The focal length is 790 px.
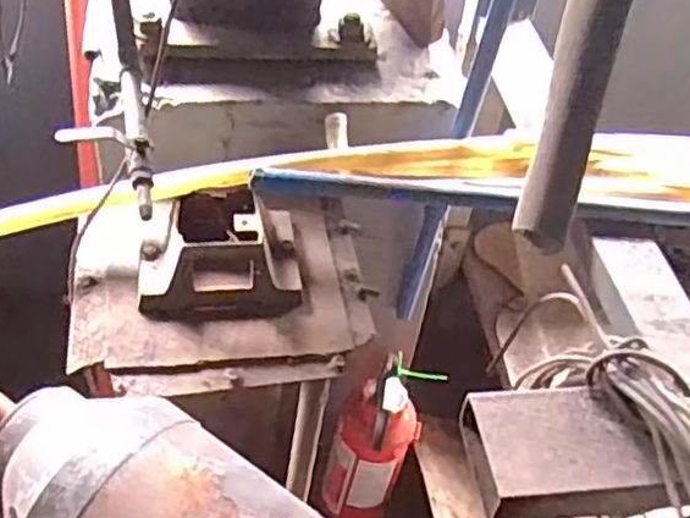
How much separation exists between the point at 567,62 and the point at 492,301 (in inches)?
45.87

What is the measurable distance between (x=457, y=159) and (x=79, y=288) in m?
0.472

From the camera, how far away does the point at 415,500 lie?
150.7cm

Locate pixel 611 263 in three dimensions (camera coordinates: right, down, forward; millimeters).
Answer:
(303, 4, 912)

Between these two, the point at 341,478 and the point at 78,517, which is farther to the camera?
the point at 341,478

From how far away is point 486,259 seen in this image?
63.80 inches

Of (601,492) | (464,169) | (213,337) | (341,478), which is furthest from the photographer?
(341,478)

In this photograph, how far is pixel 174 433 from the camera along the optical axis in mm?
437

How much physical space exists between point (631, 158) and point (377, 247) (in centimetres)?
41.3

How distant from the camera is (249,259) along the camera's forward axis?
0.883 meters

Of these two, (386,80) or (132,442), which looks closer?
(132,442)

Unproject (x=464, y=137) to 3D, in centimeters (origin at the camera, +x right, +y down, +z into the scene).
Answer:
(14.8, -15.1, 98.0)

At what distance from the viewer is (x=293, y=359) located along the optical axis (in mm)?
868

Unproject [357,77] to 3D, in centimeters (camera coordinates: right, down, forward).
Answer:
(1.6, -24.3, 104.8)

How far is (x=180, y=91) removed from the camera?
1006 mm

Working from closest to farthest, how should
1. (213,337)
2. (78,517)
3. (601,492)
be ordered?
(78,517) → (601,492) → (213,337)

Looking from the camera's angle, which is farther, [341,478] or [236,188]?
[341,478]

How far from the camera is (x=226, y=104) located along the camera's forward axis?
100.0cm

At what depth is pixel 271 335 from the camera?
0.886m

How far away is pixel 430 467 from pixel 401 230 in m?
0.560

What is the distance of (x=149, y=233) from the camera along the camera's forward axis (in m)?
0.915

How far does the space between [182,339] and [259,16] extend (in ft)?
1.385

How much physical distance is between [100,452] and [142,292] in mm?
475
